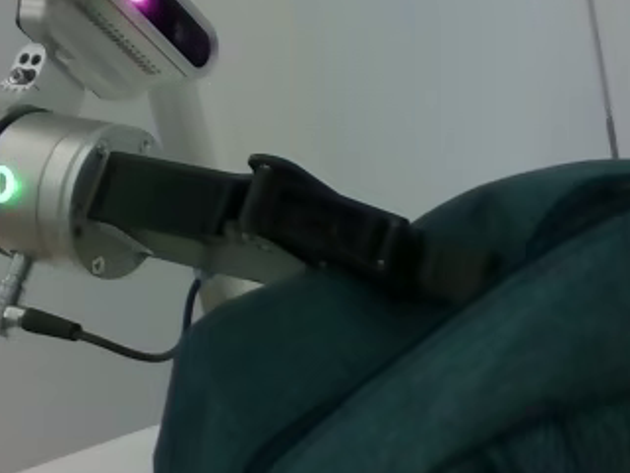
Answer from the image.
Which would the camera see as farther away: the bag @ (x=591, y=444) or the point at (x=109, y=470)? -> The point at (x=109, y=470)
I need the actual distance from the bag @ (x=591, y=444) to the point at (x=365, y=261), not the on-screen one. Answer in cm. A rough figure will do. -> ~15 centimeters
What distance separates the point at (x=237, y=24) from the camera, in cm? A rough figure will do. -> ~121 centimeters
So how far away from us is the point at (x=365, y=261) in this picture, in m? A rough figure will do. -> ~0.40 meters
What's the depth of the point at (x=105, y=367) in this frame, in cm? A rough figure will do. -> ~154 centimeters
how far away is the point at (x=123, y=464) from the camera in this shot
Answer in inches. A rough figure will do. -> ~29 inches
